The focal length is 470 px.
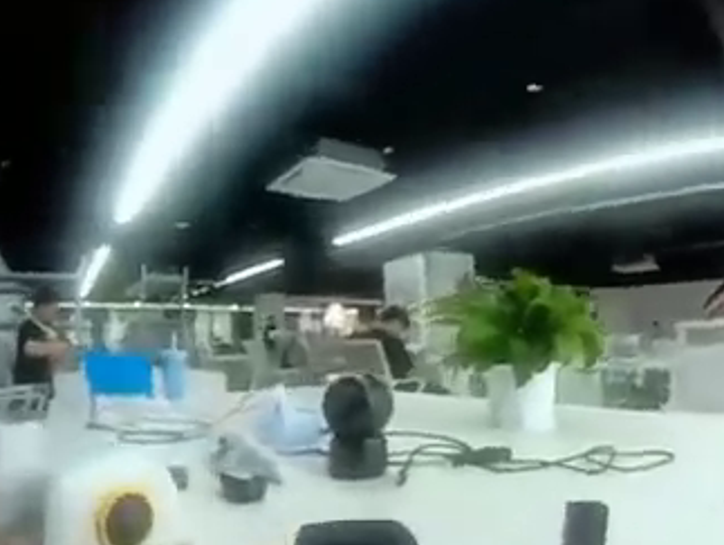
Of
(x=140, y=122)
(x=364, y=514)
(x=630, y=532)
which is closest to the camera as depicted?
(x=630, y=532)

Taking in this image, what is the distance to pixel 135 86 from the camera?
2.825m

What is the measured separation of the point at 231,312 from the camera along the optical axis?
527.8cm

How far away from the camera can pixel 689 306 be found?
13.920 ft

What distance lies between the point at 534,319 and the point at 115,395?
1.129 metres

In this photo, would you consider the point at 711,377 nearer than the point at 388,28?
Yes

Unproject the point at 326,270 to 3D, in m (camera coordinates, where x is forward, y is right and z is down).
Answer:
(5.627, -0.423, -0.029)

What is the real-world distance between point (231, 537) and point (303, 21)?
2.670 metres

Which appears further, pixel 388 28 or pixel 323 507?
pixel 388 28

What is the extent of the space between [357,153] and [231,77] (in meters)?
1.365

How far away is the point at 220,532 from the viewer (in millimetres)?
373

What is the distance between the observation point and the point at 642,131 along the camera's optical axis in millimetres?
3240

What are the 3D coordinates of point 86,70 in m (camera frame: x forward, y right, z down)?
(2.542, -1.800, -1.389)

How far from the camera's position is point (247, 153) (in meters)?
3.999

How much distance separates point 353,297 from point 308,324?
0.612 meters

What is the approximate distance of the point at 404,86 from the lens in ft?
10.131

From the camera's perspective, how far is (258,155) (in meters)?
4.061

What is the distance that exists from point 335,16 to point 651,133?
264.5 cm

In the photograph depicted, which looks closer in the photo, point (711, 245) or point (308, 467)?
point (308, 467)

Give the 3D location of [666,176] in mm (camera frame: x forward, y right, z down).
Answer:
(3897, 2948, -1044)

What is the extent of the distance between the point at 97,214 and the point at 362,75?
3.602 m

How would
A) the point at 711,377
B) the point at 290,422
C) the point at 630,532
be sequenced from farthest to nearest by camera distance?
the point at 711,377, the point at 290,422, the point at 630,532

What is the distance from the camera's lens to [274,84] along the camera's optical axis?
3040 millimetres
